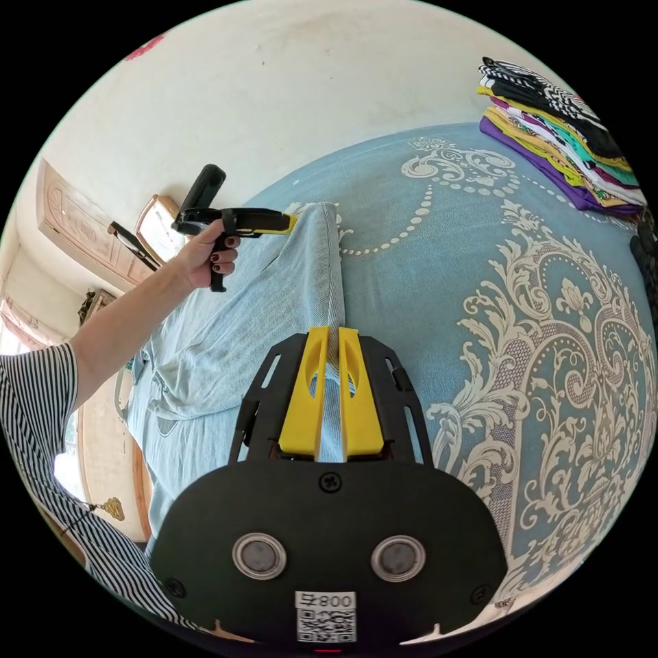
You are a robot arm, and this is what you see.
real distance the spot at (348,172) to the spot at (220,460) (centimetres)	67
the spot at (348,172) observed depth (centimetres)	39
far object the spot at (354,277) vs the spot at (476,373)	spot at (354,277)
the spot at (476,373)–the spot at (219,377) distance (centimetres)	36
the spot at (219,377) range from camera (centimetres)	30
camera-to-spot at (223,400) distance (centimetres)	27
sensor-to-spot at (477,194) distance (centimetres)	20
